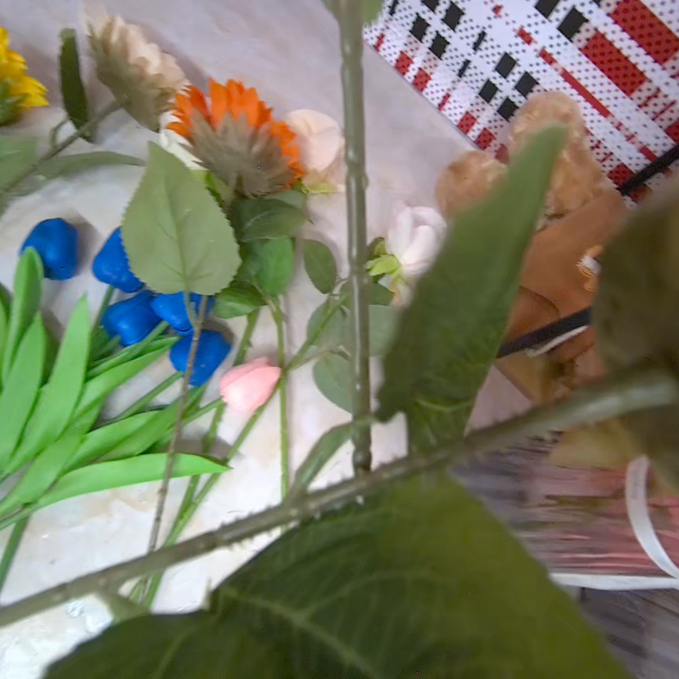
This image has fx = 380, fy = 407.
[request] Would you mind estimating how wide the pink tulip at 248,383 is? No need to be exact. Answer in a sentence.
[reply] The pink tulip at 248,383 has a width of 3 cm.
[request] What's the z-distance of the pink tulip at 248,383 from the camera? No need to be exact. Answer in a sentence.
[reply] In camera coordinates, the pink tulip at 248,383 has a depth of 28 cm.
